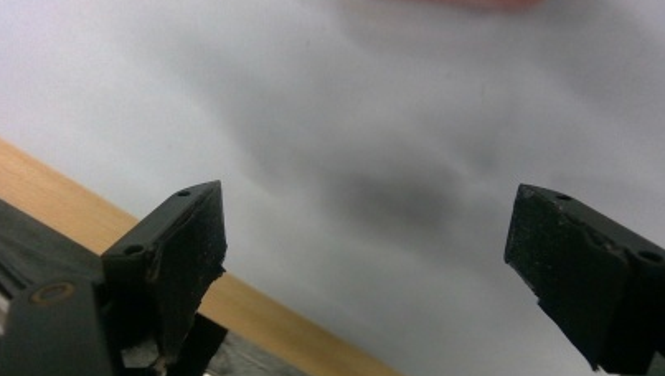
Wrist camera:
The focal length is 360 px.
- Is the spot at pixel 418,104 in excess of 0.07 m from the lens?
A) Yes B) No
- A
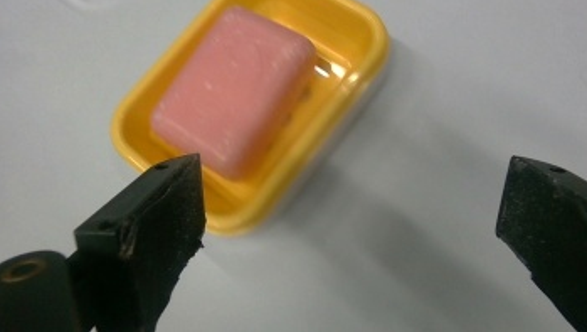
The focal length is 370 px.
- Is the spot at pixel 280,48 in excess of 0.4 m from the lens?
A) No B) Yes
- A
